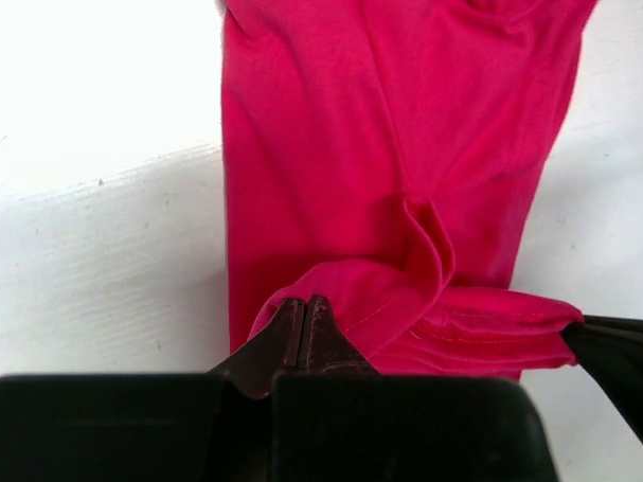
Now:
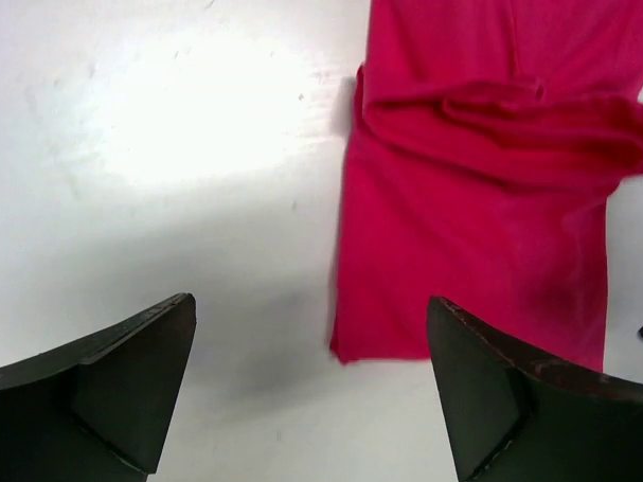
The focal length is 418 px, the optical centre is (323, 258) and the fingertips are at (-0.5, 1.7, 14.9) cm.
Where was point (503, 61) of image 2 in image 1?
[387, 167]
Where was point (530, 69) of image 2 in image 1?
[418, 174]
